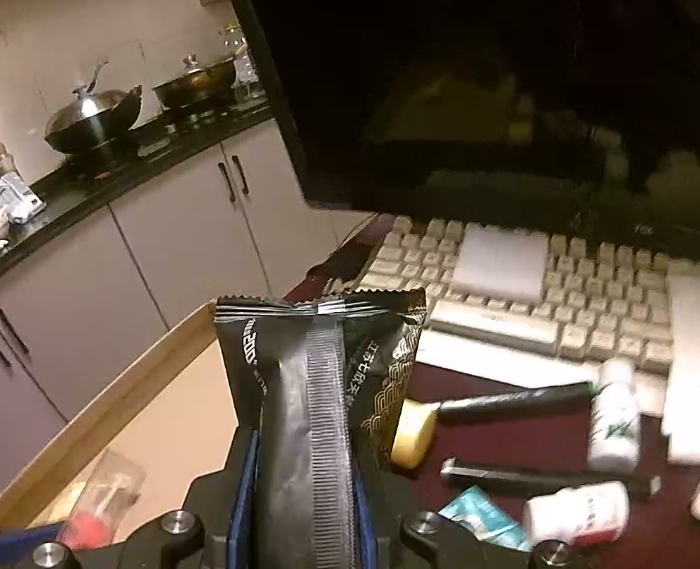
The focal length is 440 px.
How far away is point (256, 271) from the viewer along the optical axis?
1.393 m

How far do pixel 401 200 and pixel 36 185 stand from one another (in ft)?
4.257

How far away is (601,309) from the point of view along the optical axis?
12.39 inches

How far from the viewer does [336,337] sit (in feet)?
0.402

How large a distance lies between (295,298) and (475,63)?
0.292m

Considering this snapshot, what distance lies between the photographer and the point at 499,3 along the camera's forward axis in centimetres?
27.2

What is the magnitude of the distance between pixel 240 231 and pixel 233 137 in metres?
0.292

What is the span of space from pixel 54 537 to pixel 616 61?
465 mm

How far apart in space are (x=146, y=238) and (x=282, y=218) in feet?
1.703

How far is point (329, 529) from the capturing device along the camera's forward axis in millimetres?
89

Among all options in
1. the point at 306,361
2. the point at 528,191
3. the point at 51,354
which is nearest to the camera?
the point at 306,361

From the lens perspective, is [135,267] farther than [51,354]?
Yes

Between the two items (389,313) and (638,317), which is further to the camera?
(638,317)

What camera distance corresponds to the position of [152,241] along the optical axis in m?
1.047

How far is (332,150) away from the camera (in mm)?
440

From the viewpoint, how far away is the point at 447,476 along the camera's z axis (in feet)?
0.816

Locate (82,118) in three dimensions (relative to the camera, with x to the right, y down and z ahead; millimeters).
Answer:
(-714, -479, 973)

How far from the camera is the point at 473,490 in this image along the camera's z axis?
0.229m

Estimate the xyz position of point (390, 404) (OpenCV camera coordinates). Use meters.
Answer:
(0.013, 0.038, 0.134)

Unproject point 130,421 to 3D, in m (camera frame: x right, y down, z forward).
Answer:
(-0.192, 0.118, 0.334)

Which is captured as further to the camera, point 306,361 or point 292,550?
point 306,361

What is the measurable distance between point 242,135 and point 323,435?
50.26 inches

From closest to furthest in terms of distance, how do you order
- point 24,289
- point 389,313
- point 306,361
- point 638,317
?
point 306,361 < point 389,313 < point 638,317 < point 24,289
